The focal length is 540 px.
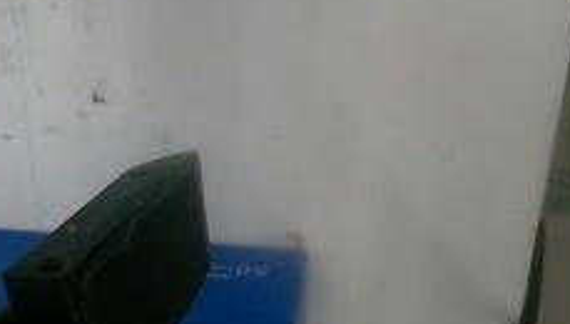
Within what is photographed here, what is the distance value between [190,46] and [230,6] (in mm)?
31

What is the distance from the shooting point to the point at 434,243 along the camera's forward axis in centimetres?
32.1

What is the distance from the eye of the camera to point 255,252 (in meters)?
0.326

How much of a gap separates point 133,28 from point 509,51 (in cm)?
20.1

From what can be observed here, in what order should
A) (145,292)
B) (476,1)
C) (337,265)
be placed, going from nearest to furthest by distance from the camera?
(145,292)
(476,1)
(337,265)

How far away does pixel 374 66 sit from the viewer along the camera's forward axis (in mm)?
289

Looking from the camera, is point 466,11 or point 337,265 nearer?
point 466,11

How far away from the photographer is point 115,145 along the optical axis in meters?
0.324

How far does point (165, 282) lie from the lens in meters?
0.085

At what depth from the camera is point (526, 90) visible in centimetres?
28.3

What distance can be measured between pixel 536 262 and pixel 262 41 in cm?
21.4

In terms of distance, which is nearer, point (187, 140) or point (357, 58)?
point (357, 58)

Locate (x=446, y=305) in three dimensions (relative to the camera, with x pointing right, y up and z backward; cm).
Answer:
(10.3, -9.1, -33.5)

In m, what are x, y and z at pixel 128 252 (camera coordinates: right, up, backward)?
(-0.020, -0.012, -0.075)

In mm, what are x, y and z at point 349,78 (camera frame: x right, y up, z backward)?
(36, 46, -294)

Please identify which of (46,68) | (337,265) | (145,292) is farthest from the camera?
(337,265)

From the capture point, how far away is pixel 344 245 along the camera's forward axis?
32.9cm

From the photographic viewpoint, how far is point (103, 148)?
326mm

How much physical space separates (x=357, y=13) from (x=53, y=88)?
6.70 inches

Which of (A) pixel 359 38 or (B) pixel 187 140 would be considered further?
(B) pixel 187 140

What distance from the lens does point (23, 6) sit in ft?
0.995

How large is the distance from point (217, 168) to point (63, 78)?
9.5cm

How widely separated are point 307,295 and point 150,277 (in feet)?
0.898
